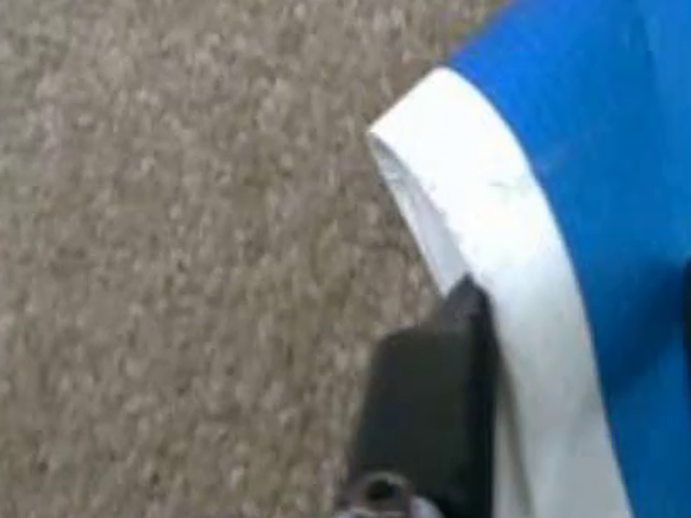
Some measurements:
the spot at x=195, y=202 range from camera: 0.159 metres
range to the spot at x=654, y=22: 0.150 metres
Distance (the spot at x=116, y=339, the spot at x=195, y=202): 0.023 metres
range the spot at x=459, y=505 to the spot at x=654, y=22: 0.097 metres
